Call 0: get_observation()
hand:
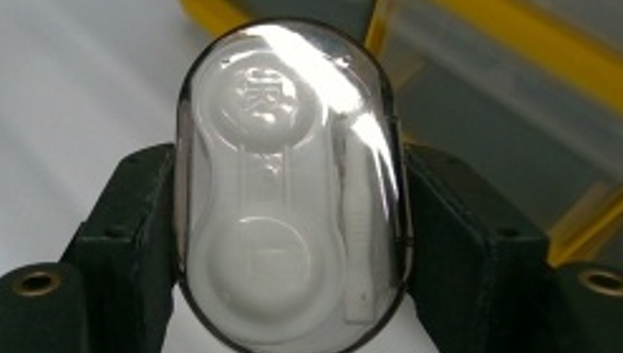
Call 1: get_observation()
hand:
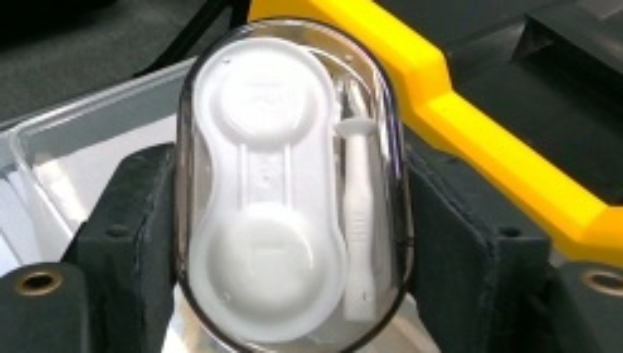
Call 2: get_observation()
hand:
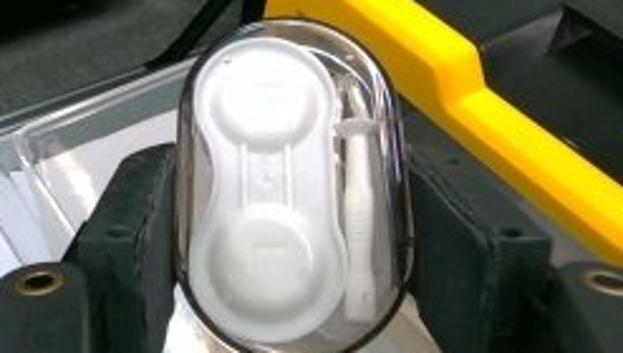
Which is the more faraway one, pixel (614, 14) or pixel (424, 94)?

pixel (614, 14)

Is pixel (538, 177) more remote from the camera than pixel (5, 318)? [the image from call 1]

yes

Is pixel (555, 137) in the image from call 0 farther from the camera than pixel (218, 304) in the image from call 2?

yes

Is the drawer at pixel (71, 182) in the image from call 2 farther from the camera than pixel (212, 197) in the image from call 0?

yes

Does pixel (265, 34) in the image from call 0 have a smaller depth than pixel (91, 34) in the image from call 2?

yes

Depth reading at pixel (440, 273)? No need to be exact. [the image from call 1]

about 3 in

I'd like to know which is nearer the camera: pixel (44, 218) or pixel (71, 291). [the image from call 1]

pixel (71, 291)

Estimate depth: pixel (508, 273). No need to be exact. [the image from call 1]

about 3 in

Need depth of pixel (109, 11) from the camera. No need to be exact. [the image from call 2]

about 64 in

